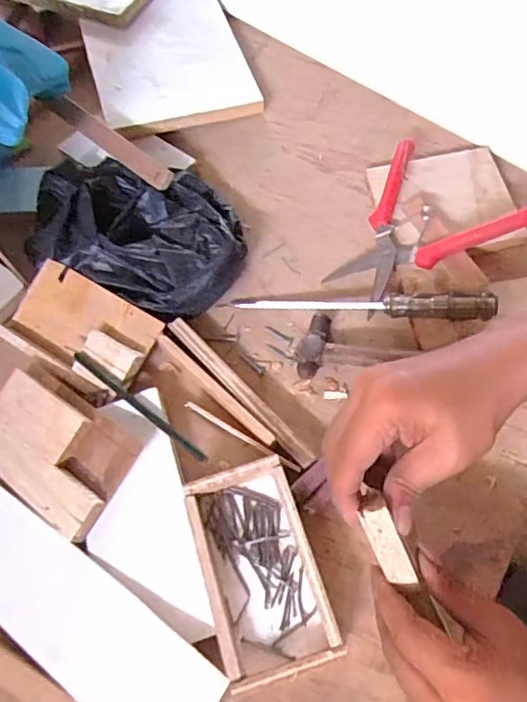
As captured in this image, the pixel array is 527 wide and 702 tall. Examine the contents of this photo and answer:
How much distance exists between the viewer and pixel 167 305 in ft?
1.630

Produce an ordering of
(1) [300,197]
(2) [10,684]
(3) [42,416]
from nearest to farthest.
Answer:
(2) [10,684] → (3) [42,416] → (1) [300,197]

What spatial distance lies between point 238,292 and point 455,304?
0.199m

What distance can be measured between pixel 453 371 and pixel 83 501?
0.946ft

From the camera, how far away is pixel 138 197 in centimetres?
54.9

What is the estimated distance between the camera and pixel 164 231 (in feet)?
1.740

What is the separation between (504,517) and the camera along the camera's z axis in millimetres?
421

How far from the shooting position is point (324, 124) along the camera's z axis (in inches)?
24.25

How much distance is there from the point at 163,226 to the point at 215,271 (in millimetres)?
86

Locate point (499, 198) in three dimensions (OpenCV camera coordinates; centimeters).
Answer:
(22.8, -14.8, 52.5)

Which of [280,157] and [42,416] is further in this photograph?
[280,157]

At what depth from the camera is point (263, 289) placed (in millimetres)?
528

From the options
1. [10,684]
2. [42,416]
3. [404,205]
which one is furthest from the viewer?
[404,205]

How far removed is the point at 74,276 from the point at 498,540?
17.08 inches

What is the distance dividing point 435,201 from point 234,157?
22.6cm

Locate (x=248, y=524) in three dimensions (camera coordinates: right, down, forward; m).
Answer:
(-0.011, 0.133, 0.416)

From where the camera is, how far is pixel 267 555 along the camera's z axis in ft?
1.327

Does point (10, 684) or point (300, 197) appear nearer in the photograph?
point (10, 684)

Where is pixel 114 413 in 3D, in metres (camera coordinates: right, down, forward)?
(-0.126, 0.053, 0.459)

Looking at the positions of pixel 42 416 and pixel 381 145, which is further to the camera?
pixel 381 145

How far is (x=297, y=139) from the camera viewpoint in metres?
0.610

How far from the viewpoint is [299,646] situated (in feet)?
1.240

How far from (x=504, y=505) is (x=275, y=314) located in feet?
0.823
